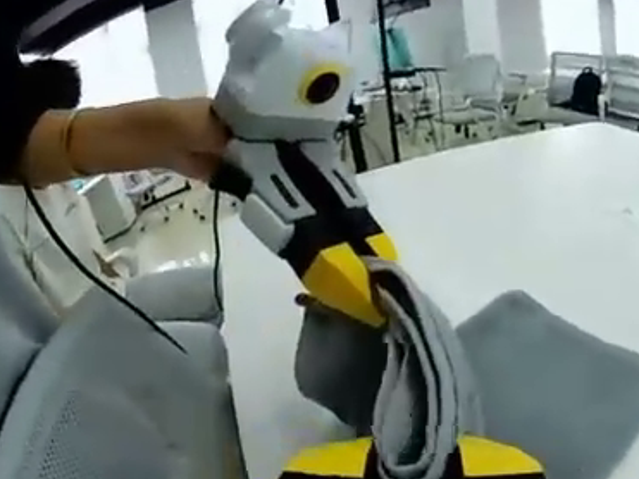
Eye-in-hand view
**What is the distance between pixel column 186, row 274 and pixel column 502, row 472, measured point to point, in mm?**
1067 millimeters

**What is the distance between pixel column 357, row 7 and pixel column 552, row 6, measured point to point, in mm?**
2917 millimeters

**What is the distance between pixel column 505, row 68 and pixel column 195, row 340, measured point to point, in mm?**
4442 millimeters

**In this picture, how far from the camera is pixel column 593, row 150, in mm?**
I'd estimate 679 millimeters.

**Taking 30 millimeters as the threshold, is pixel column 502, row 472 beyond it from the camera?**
yep

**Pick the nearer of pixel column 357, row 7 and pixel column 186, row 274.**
It's pixel column 186, row 274.

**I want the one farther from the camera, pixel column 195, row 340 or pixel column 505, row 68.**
Pixel column 505, row 68 sits farther back.

